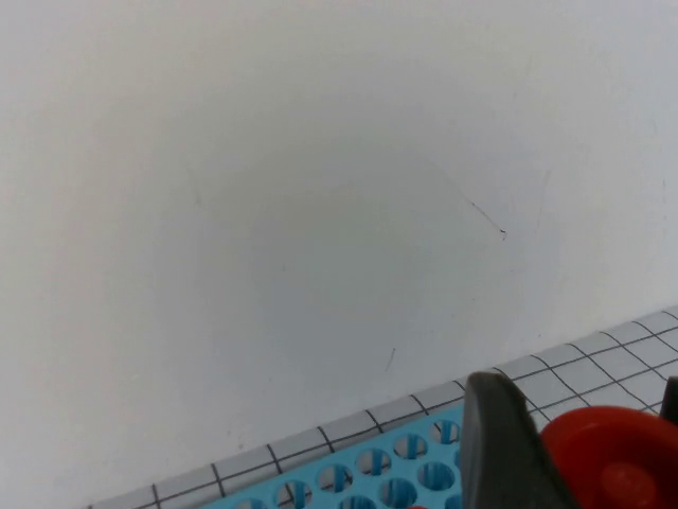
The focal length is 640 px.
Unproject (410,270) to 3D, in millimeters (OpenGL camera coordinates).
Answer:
(61, -7, -555)

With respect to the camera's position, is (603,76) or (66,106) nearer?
(66,106)

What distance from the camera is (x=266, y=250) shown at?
489 mm

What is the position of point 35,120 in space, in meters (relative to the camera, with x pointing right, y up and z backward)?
(-0.180, 0.084, -0.385)

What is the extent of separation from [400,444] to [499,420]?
437 mm

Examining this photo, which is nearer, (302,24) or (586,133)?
(302,24)

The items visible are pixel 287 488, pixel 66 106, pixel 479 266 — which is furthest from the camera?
pixel 479 266

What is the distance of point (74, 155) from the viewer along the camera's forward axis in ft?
1.322

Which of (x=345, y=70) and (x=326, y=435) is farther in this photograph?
(x=326, y=435)

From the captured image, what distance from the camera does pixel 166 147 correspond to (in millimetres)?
424

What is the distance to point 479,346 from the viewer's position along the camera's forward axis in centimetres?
63.4

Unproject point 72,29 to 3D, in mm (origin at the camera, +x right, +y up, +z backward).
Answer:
(-151, 132, -367)

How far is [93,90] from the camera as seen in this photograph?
15.37 inches

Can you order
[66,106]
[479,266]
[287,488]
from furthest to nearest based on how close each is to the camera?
[479,266], [287,488], [66,106]

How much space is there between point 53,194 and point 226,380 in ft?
0.661

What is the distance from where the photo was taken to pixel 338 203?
0.495m

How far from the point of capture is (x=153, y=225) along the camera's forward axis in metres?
0.444

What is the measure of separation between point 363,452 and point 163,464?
0.167 m

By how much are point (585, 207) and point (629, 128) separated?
7.9cm

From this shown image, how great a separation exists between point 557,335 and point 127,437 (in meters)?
0.434

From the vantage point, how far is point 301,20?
0.421m

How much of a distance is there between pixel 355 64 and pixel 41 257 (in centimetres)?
24.6

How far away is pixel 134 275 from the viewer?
454 millimetres
